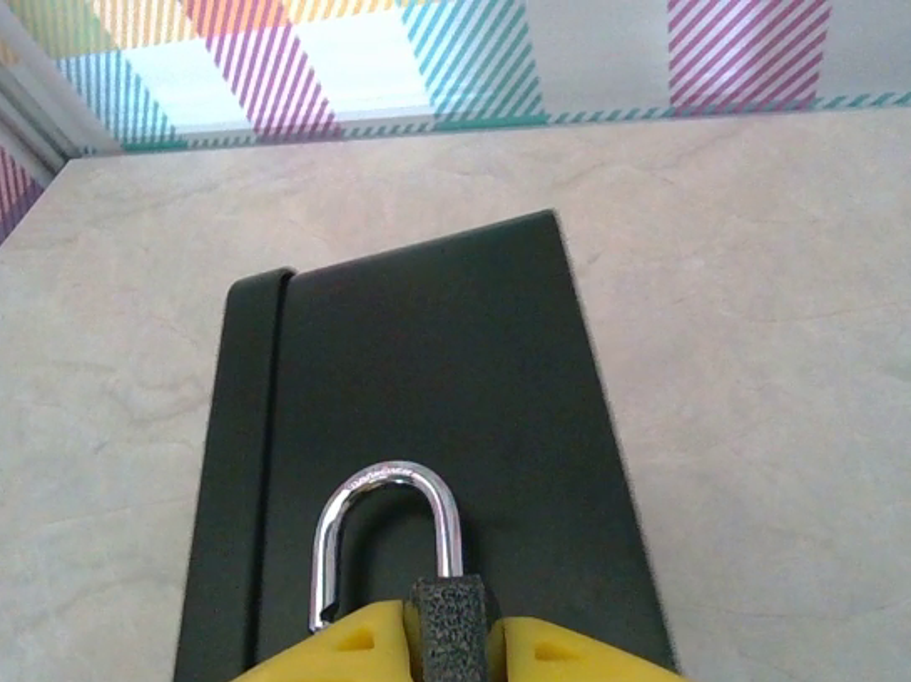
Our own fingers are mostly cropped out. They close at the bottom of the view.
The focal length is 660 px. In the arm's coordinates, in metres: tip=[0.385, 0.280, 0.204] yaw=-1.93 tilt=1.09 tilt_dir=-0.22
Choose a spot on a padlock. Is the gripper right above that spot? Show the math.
Padlock: at (447, 602)
Where the gripper would land: (464, 651)
Offset right in the picture: about 0.003 m
Offset up in the picture: about 0.000 m
Picture right, in the arm's axes = (cos(yaw), sin(yaw)) = (cos(-1.93), sin(-1.93)) = (-0.352, -0.936)
Picture up, in the arm's axes = (-sin(yaw), cos(yaw)) = (0.936, -0.352)
Move = offset right * picture right + offset up * picture up = 0.003 * (-0.352, -0.936) + 0.000 * (0.936, -0.352) = (-0.001, -0.003) m
New position = tip + move = (0.385, 0.280) + (-0.001, -0.003) = (0.384, 0.277) m
Length of the move = sqrt((-0.001)^2 + (-0.003)^2) = 0.003 m
Lined up (within 0.02 m)? 0.003 < 0.02, so yes
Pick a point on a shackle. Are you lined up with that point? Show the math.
Shackle: at (391, 477)
Where the gripper would land: (464, 651)
Offset right in the picture: about -0.013 m
Offset up in the picture: about 0.031 m
Picture right, in the arm's axes = (cos(yaw), sin(yaw)) = (cos(-1.93), sin(-1.93)) = (-0.352, -0.936)
Picture up, in the arm's axes = (-sin(yaw), cos(yaw)) = (0.936, -0.352)
Move = offset right * picture right + offset up * picture up = -0.013 * (-0.352, -0.936) + 0.031 * (0.936, -0.352) = (0.034, 0.001) m
New position = tip + move = (0.385, 0.280) + (0.034, 0.001) = (0.419, 0.281) m
Length of the move = sqrt(0.034^2 + 0.001^2) = 0.034 m
Lined up (within 0.02 m)? 0.034 >= 0.02, so no
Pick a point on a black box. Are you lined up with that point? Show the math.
Black box: at (428, 335)
Where the gripper would land: (464, 651)
Offset right in the picture: about -0.010 m
Offset up in the picture: about 0.072 m
Picture right, in the arm's axes = (cos(yaw), sin(yaw)) = (cos(-1.93), sin(-1.93)) = (-0.352, -0.936)
Picture up, in the arm's axes = (-sin(yaw), cos(yaw)) = (0.936, -0.352)
Move = offset right * picture right + offset up * picture up = -0.010 * (-0.352, -0.936) + 0.072 * (0.936, -0.352) = (0.071, -0.016) m
New position = tip + move = (0.385, 0.280) + (0.071, -0.016) = (0.456, 0.264) m
Length of the move = sqrt(0.071^2 + (-0.016)^2) = 0.073 m
Lined up (within 0.02 m)? 0.073 >= 0.02, so no
